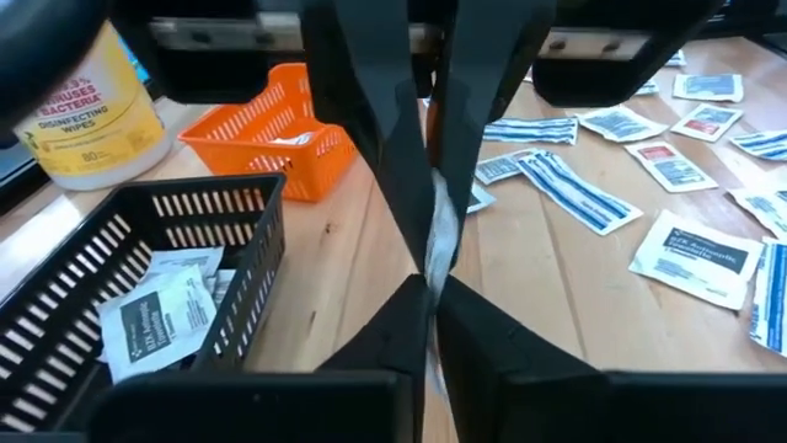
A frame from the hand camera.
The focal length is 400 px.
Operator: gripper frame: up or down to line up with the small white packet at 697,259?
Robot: It's down.
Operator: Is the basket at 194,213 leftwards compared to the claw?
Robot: yes
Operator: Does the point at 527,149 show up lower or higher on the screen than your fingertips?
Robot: In the frame, the point at 527,149 appears higher than the fingertips.
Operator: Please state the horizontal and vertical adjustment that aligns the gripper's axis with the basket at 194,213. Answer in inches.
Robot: Shift 5.5 in left and 0.9 in down.
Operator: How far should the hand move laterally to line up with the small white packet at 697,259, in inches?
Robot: 6.2 in right.
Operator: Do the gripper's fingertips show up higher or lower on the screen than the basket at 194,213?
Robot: In the camera image, the gripper's fingertips appear lower than the basket at 194,213.
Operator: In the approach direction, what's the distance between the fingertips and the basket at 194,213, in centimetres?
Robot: 14.2 cm in the pointing direction.
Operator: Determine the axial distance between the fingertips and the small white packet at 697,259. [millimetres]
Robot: Roughly 105 mm ahead of the tips.
